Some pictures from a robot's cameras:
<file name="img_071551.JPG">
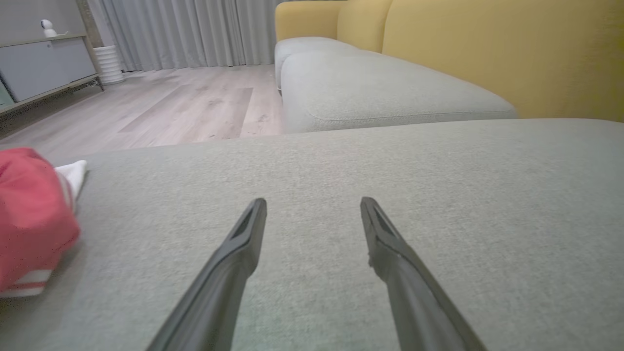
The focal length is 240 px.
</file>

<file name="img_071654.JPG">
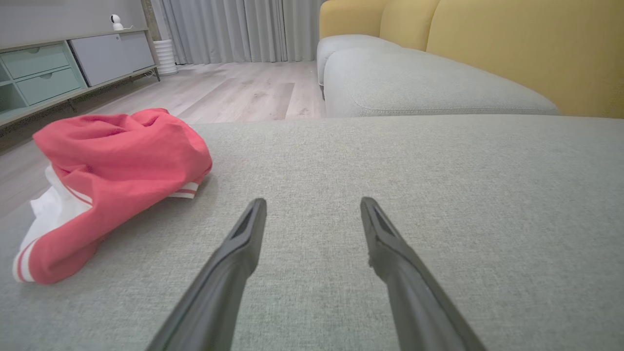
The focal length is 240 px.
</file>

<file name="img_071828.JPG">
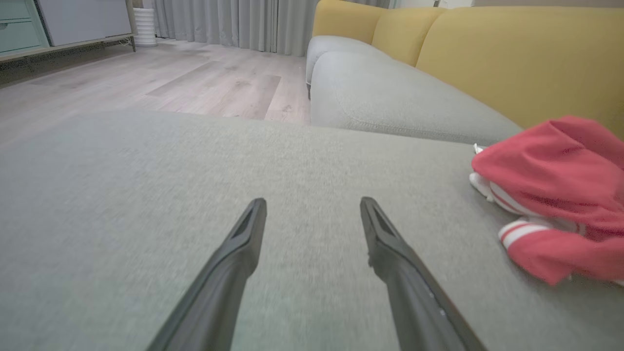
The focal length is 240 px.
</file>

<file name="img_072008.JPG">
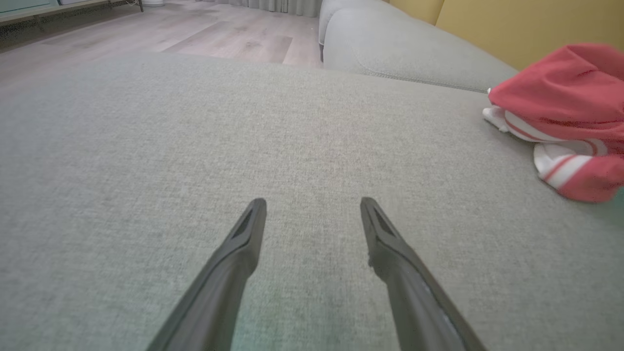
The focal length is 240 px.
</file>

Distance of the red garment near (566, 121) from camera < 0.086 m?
No.
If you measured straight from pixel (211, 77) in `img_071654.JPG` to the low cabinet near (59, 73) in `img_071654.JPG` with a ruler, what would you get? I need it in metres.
Approximately 1.301 m.
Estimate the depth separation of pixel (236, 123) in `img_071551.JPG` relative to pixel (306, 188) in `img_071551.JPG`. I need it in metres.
Approximately 1.204 m.
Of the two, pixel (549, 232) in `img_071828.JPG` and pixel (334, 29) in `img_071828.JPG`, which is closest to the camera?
Pixel (549, 232) in `img_071828.JPG`.
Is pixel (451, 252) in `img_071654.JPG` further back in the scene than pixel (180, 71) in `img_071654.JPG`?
No.
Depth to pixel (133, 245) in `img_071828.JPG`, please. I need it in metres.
Approximately 0.151 m.
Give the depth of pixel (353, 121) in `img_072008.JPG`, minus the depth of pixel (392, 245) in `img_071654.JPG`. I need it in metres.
0.145 m.
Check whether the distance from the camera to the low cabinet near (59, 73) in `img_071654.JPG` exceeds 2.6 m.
No.
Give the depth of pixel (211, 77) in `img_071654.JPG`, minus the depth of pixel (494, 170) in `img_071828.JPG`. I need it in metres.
2.325 m.
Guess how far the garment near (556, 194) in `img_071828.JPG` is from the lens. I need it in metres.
Approximately 0.170 m.
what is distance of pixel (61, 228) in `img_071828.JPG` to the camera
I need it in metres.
Approximately 0.156 m.
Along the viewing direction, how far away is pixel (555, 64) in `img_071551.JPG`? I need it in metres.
Approximately 0.531 m.
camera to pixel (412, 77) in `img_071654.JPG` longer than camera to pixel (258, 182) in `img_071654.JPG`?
Yes.
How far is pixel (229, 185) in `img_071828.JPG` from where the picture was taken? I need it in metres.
Approximately 0.210 m.
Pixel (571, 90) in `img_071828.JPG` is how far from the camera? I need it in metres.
Approximately 0.581 m.
